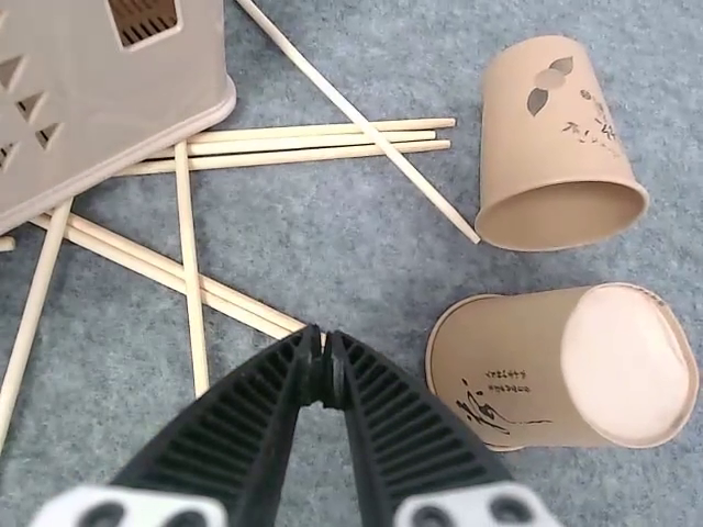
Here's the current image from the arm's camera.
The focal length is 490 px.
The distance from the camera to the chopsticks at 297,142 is 244 millimetres.
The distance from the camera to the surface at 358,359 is 123 millimetres.
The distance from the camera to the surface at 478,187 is 266 millimetres.
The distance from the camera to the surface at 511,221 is 259 millimetres.
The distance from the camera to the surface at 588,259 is 270 millimetres.
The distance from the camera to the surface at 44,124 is 171 millimetres.
